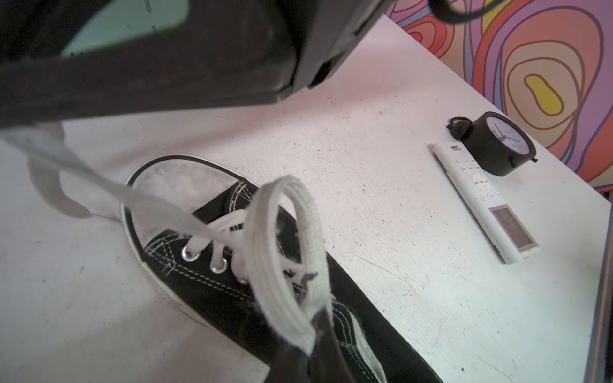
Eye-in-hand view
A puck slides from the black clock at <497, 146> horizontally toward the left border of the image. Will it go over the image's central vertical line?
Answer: yes
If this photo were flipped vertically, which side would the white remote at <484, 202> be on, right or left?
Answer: right
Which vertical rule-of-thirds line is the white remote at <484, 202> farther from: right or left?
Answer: left
